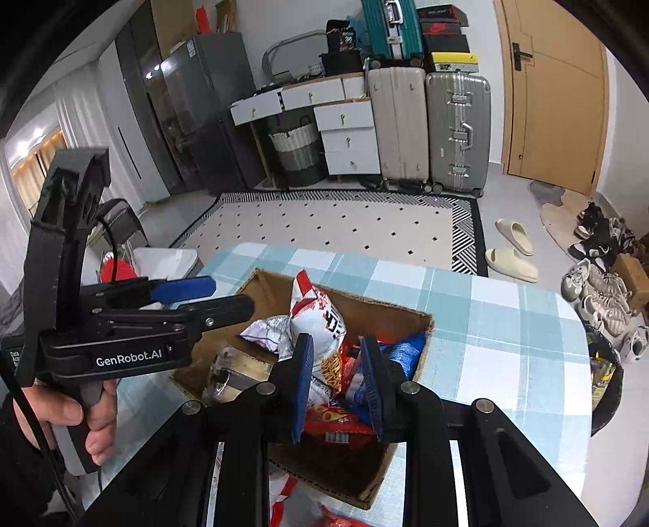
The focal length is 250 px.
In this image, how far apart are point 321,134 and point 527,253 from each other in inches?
53.91

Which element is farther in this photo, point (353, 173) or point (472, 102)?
point (353, 173)

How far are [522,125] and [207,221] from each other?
251.0cm

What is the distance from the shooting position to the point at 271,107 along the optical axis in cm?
129.1

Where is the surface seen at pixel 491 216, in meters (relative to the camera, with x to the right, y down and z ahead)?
(0.884, -0.361, 1.168)

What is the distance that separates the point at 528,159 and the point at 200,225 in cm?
262.7

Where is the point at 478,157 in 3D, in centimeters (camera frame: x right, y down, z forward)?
(80.8, -69.2, 110.1)

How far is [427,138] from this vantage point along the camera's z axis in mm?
1162

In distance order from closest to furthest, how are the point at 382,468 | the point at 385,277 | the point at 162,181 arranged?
the point at 382,468 < the point at 385,277 < the point at 162,181

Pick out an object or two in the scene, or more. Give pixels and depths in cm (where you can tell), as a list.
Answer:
- blue-white checked table [507, 324]: 26.5 cm
- open cardboard box [390, 312]: 20.4 cm
- blue pack [406, 353]: 16.6 cm
- red-and-white bag [316, 312]
- cream biscuit pack [235, 373]

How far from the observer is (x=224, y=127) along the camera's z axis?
4.875 ft

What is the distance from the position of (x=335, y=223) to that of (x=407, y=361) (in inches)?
48.79

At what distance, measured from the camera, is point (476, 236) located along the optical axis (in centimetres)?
107.5

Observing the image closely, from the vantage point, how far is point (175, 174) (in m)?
2.147

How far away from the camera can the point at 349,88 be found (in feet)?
3.641

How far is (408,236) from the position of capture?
1.163m

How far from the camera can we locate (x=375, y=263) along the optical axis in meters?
0.391

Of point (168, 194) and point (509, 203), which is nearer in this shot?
point (509, 203)
